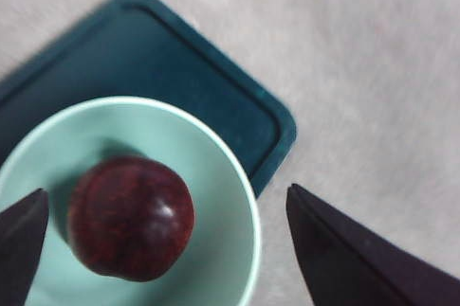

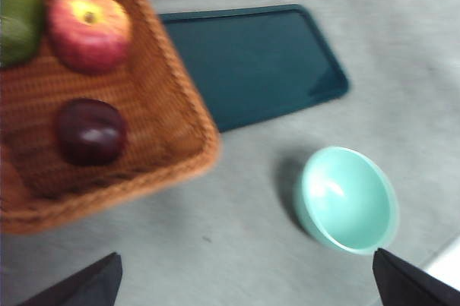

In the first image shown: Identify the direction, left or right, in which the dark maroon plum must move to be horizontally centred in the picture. right
